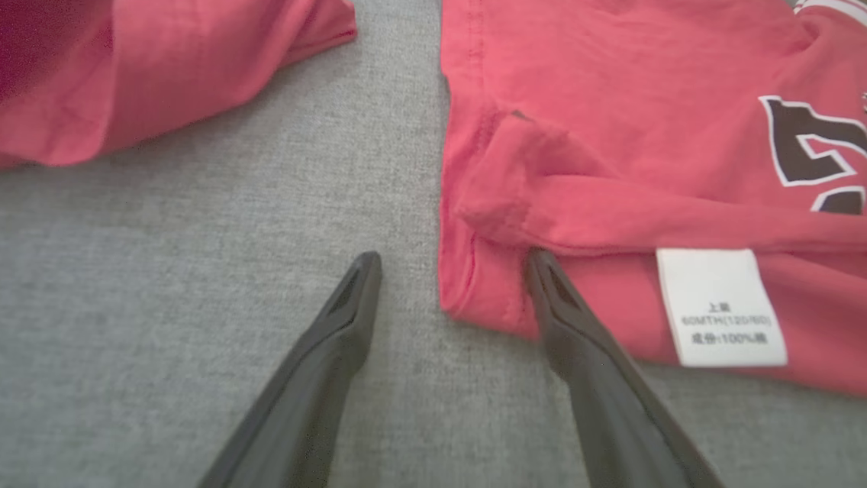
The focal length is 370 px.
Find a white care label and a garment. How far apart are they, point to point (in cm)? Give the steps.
White care label: pixel (728, 336), depth ~ 9.1 cm
Garment: pixel (681, 118), depth ~ 15.1 cm
Offset in the image plane ~ 7.6 cm
Depth offset = 15.1 - 9.1 = 6.0 cm
Distance = sqrt(offset in the image plane**2 + depth offset**2) = sqrt(7.6**2 + 6.0**2) = 9.7 cm
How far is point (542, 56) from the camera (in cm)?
14.5
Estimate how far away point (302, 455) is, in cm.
5.8
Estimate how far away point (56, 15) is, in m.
0.097
